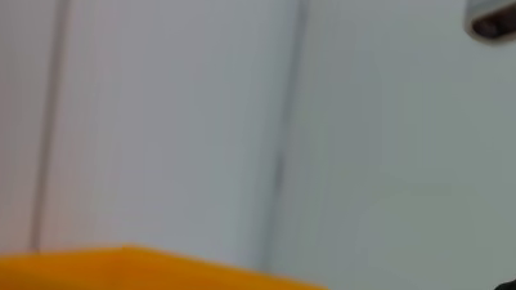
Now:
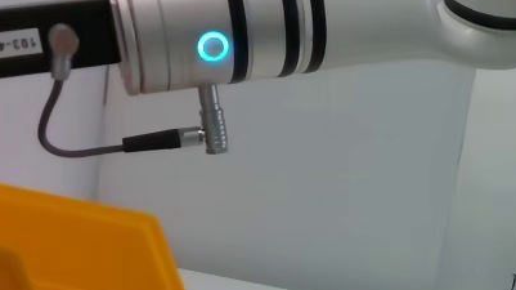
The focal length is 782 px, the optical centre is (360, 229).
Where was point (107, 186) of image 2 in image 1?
[277, 260]
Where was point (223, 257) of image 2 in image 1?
out of view
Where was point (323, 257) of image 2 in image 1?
out of view
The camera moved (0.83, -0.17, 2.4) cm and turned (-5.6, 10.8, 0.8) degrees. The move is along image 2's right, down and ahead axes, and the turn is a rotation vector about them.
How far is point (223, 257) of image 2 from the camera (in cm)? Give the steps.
Same point in image 1: out of view, so can't triangulate
Estimated depth ≈ 86.6 cm
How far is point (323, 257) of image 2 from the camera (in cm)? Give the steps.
Same point in image 1: out of view, so can't triangulate
Estimated depth ≈ 85.2 cm
